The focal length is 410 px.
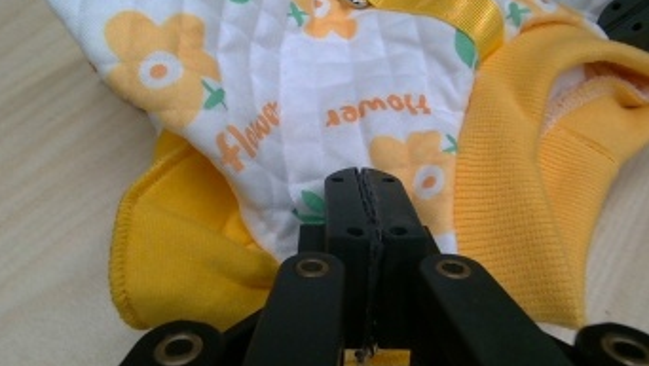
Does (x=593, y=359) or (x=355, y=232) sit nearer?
(x=593, y=359)

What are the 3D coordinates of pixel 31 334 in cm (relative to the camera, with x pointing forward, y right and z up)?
(10.4, -7.5, -3.9)

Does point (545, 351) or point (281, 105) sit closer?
point (545, 351)

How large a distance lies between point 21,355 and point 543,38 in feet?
0.545

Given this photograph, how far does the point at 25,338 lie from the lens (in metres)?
0.104

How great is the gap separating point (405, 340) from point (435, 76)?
0.231ft

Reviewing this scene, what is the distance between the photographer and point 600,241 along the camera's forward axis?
0.138 meters

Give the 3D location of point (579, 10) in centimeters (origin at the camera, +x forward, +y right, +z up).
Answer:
(16.2, 10.1, 6.8)

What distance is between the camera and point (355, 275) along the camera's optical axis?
7.7 cm

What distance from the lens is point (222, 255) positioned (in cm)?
9.5

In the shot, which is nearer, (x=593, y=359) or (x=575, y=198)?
(x=593, y=359)

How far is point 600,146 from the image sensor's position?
0.112 m

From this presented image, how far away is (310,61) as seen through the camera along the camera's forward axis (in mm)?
126

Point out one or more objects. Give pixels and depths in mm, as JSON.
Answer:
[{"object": "yellow webbing strap", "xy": [435, 4], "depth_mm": 125}]

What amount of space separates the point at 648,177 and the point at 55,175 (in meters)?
0.207

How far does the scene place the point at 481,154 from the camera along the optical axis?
10.1 centimetres

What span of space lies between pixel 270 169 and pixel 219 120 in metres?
0.017

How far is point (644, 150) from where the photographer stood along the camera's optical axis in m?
0.161
